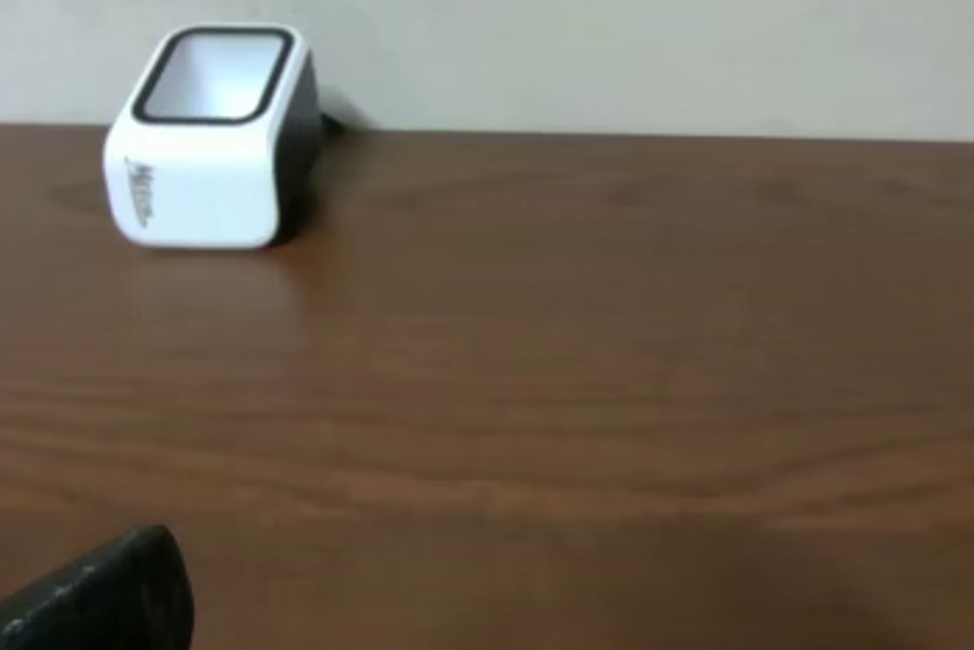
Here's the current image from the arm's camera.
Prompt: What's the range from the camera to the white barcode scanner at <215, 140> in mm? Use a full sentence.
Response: The white barcode scanner at <215, 140> appears at a camera distance of 451 mm.

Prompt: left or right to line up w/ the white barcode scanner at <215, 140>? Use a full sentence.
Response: To center on the white barcode scanner at <215, 140>, the arm must translate left.

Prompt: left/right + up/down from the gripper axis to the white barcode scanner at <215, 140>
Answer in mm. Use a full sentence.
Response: To center the white barcode scanner at <215, 140> on the tool axis, the gripper moves 207 mm to the left and 59 mm down.

